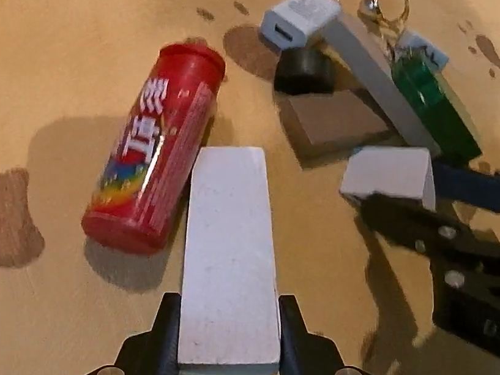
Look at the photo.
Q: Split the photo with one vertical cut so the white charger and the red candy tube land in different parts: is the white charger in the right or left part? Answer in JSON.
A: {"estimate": "right"}
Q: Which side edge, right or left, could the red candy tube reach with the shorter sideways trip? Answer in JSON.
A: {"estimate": "left"}
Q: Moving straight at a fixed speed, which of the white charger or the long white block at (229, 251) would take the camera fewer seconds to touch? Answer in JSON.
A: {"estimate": "the long white block"}
